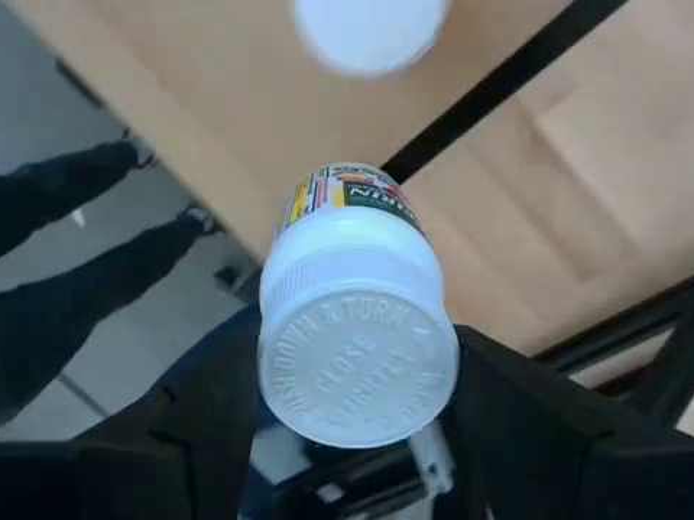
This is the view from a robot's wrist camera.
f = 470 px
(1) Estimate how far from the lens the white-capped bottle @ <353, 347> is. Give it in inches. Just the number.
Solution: 3.8
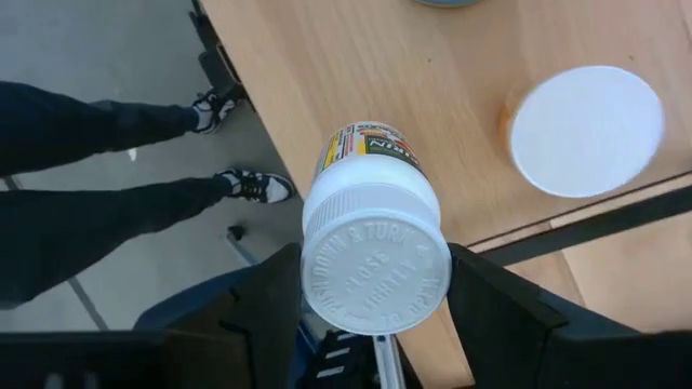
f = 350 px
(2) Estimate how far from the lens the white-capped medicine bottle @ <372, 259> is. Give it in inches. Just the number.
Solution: 3.8
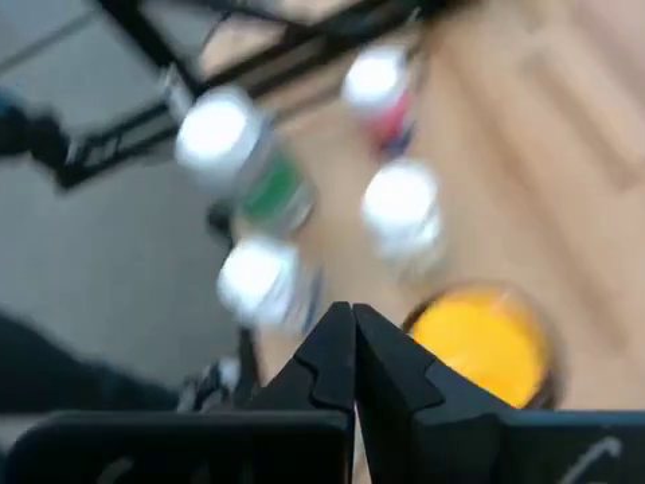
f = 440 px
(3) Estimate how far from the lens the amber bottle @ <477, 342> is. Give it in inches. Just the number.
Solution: 6.3
